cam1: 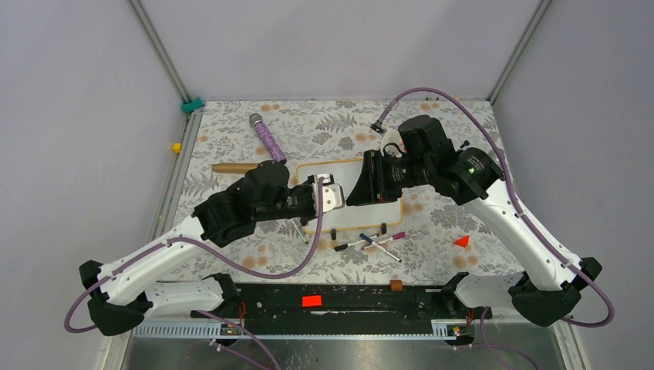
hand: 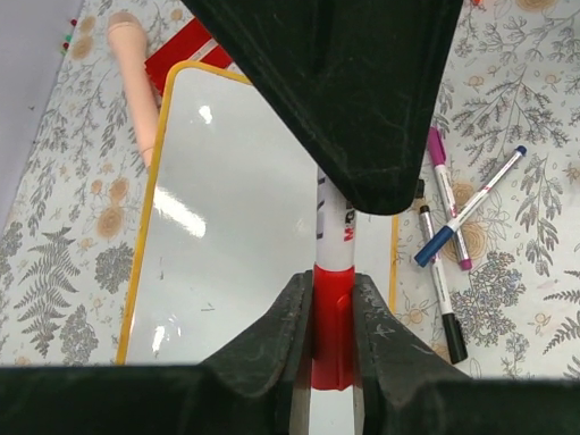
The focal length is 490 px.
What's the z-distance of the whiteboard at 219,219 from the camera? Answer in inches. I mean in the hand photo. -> 14.5 in
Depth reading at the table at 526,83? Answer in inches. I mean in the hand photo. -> 17.3 in
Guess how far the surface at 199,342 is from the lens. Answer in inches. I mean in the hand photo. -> 13.6 in
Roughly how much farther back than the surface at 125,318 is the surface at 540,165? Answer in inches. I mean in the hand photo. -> 3.1 in
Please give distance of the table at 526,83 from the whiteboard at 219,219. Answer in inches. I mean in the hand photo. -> 12.2 in
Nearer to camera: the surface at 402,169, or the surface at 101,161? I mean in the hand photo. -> the surface at 402,169
